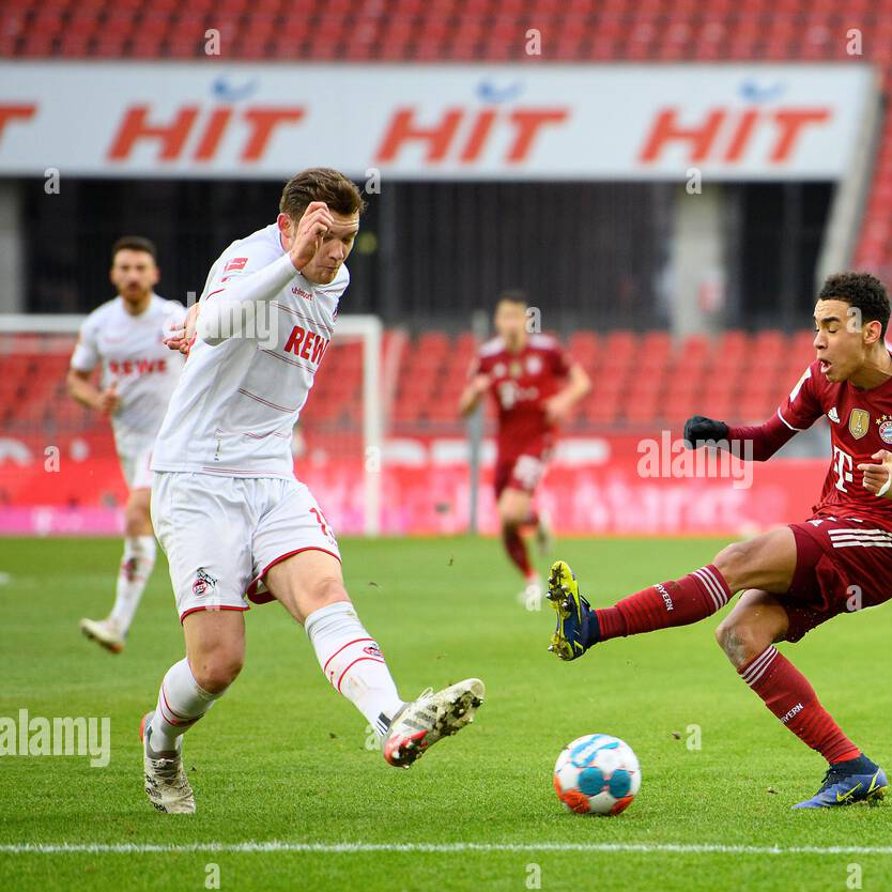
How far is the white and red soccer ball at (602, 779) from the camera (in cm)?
1274.2
